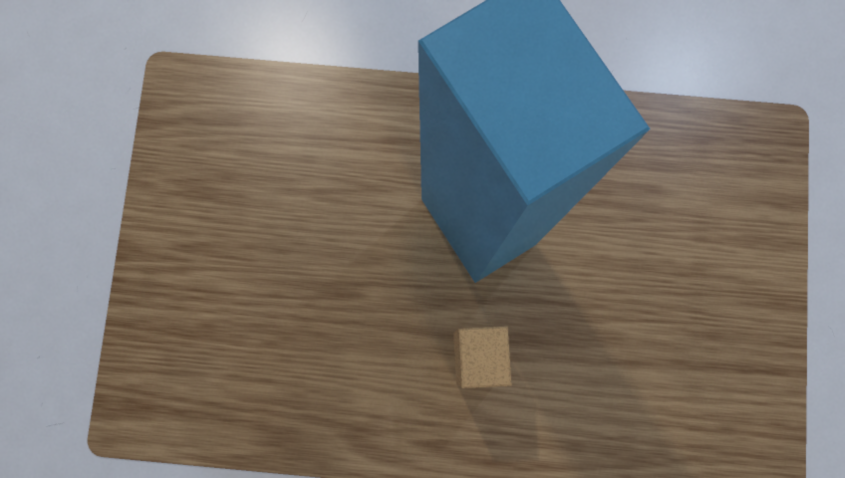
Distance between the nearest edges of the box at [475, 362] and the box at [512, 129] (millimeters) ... 25 mm
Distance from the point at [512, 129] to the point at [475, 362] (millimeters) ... 152 mm
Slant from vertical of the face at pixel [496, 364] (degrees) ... 90°
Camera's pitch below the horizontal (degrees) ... 81°
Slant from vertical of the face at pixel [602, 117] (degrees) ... 90°
